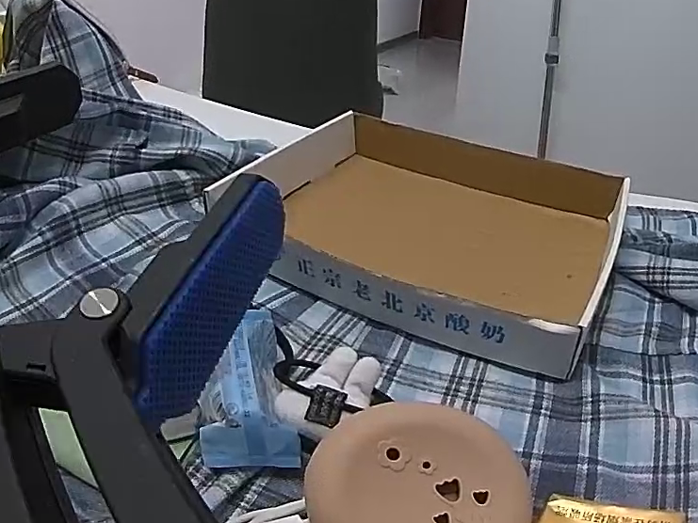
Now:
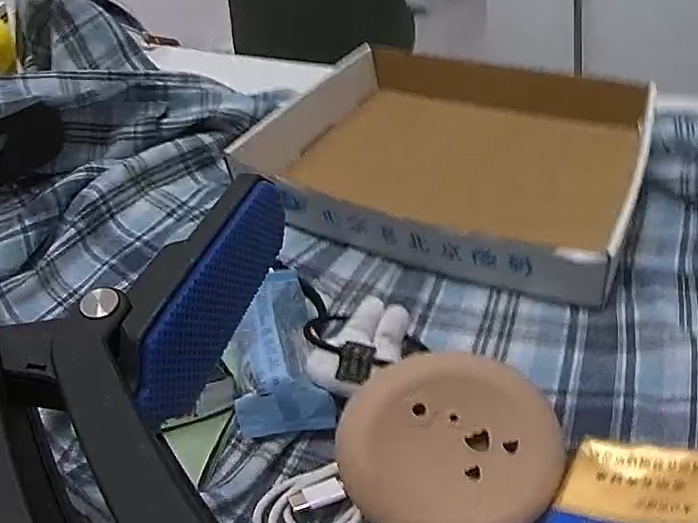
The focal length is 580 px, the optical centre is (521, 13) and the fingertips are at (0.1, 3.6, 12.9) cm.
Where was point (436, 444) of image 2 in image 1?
[407, 488]
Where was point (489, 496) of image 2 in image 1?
out of view
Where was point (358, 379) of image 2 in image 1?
[327, 422]
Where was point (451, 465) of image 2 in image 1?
[421, 510]
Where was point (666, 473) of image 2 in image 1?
out of view
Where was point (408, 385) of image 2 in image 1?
[382, 430]
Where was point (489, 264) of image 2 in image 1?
[461, 329]
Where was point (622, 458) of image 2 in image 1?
[589, 515]
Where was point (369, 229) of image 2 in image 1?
[344, 283]
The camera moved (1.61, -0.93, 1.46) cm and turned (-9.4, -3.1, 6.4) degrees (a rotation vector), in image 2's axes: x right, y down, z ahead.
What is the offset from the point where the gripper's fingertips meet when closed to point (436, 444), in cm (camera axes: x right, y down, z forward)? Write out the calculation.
Match in image 1: (407, 488)
Lens distortion: too large to triangulate
Depth by eye ~ 16.1 cm
Right of the camera ~ -3.0 cm
Down from the camera ~ 15.2 cm
Offset = (right, down, depth) - fingertips = (-3.0, 15.2, 16.1) - (0.1, 3.6, 12.9) = (-3.1, 11.6, 3.2) cm
If I closed now, would that point be between the fingertips? no
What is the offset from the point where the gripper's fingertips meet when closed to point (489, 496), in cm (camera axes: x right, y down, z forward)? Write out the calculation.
Match in image 1: out of view, so can't triangulate
Depth by eye ~ 14.7 cm
Right of the camera ~ -1.1 cm
Down from the camera ~ 16.6 cm
Offset = (right, down, depth) - fingertips = (-1.1, 16.6, 14.7) - (0.1, 3.6, 12.9) = (-1.2, 13.0, 1.8) cm
If I closed now, would that point be between the fingertips? no
